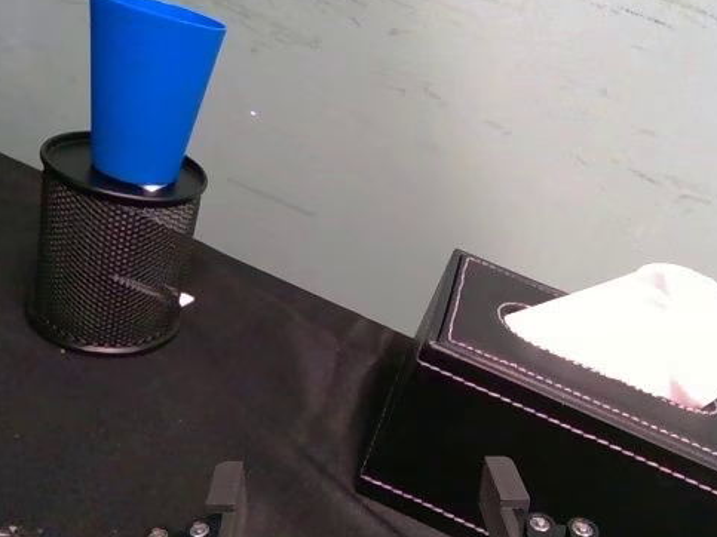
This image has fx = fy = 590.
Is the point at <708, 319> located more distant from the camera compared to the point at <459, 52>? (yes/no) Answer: no
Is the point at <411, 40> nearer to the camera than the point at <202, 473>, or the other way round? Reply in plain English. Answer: the point at <202, 473>
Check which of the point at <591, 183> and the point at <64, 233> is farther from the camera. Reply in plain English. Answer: The point at <591, 183> is farther.
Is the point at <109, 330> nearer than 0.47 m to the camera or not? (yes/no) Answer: yes
